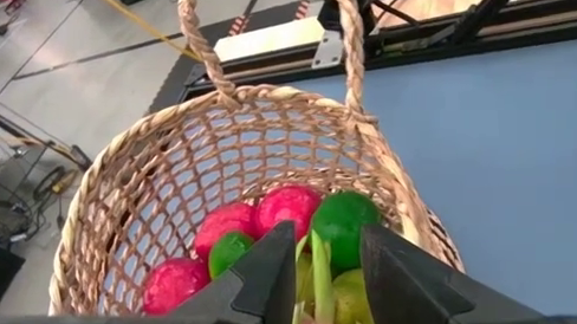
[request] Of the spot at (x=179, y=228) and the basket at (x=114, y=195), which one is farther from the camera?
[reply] The spot at (x=179, y=228).
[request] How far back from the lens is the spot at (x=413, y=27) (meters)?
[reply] 0.567 m.
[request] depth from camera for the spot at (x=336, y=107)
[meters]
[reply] 0.275 m.
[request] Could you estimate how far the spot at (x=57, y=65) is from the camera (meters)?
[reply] 4.096 m.
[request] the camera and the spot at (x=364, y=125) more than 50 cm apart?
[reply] No.
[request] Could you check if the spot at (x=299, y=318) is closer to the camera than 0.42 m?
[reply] Yes.
